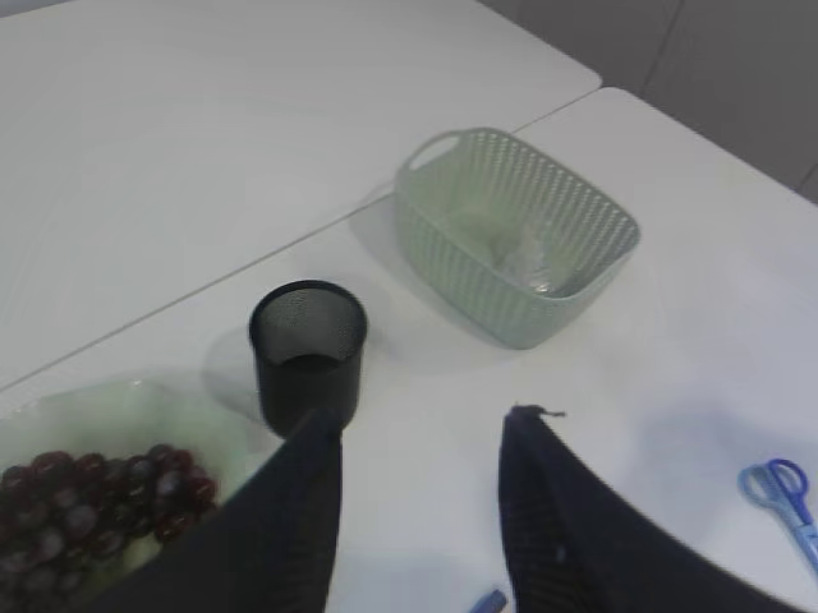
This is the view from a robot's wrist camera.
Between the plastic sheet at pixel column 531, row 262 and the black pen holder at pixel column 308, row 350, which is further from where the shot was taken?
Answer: plastic sheet
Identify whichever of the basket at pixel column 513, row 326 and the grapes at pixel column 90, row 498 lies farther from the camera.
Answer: basket
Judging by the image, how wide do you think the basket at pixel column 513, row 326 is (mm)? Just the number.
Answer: 178
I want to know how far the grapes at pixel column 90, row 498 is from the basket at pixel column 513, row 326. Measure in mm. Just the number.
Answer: 337
